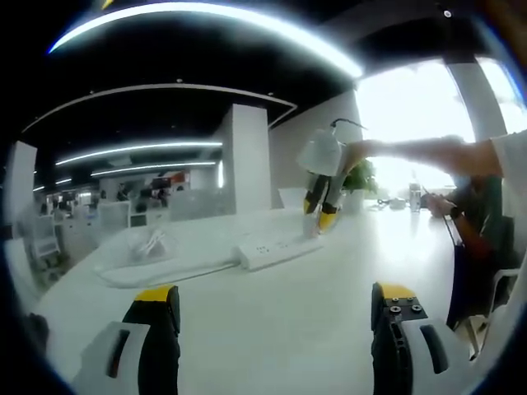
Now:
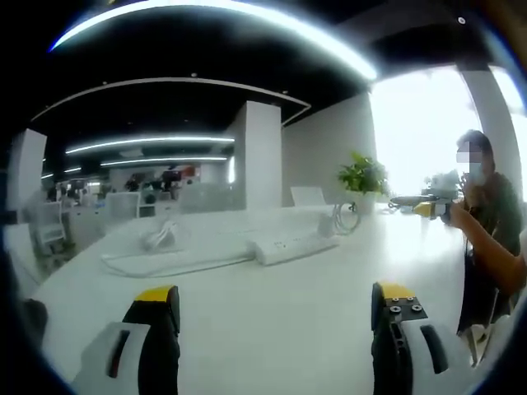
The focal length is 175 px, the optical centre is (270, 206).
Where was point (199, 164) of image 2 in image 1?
[189, 170]
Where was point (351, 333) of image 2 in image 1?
[334, 336]
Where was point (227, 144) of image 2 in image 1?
[215, 148]
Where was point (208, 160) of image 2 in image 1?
[197, 166]
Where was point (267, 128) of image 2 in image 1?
[254, 131]
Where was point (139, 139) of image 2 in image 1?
[128, 147]
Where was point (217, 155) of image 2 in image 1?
[206, 160]
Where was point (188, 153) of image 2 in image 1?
[176, 159]
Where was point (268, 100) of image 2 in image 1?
[254, 103]
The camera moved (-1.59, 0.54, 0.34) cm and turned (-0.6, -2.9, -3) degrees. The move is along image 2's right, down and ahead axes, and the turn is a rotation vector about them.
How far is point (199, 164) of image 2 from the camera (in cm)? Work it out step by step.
In image 1: (189, 170)
Lens distortion: too large to triangulate
Depth by eye ≈ 418.7 cm
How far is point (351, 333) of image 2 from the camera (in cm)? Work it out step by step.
In image 1: (334, 336)
Lens distortion: too large to triangulate
Depth by eye ≈ 11.9 cm
